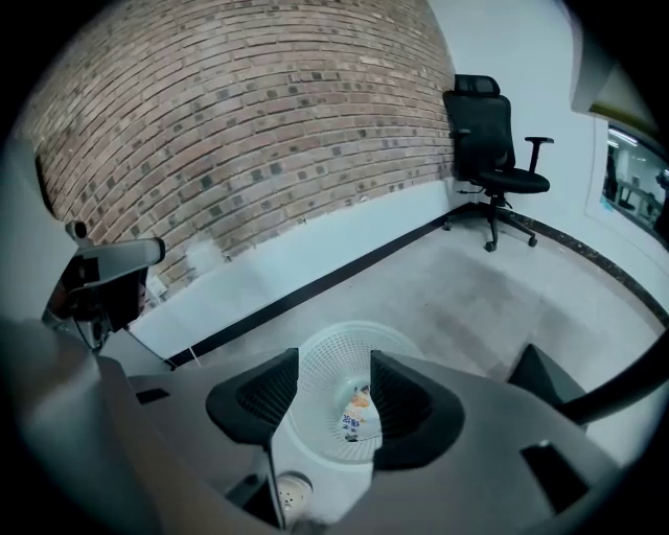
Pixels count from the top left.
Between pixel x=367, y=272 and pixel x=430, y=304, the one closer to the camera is pixel x=430, y=304.
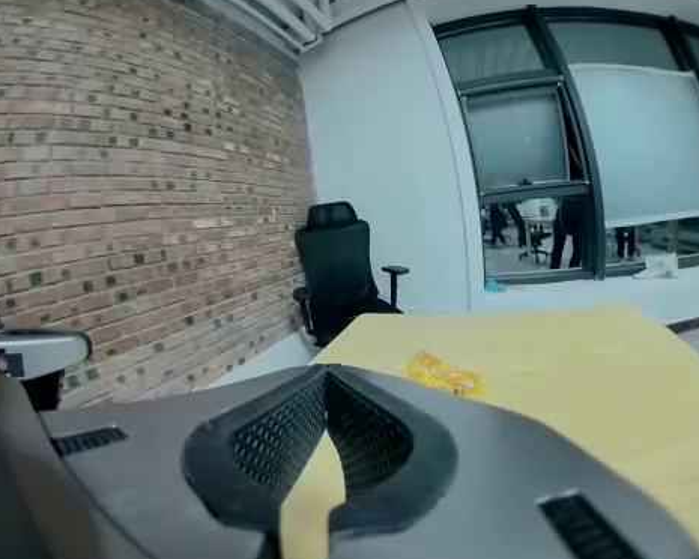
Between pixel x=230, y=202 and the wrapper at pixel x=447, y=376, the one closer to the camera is the wrapper at pixel x=447, y=376.
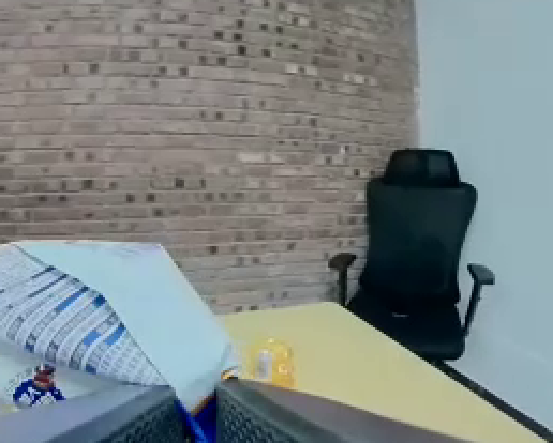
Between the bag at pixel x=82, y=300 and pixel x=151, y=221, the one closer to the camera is the bag at pixel x=82, y=300.
